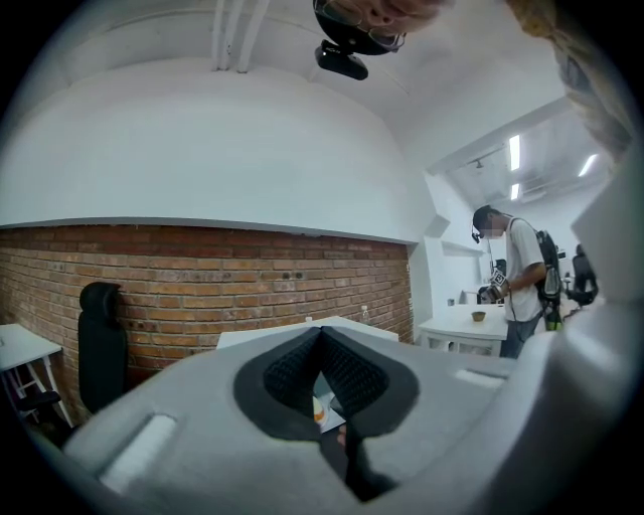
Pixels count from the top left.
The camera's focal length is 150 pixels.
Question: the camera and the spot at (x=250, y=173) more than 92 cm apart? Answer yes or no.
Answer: No

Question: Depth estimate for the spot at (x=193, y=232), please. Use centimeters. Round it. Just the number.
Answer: 58

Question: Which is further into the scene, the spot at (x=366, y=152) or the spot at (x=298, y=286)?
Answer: spot at (x=366, y=152)

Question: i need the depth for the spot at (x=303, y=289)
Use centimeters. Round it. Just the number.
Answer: 80

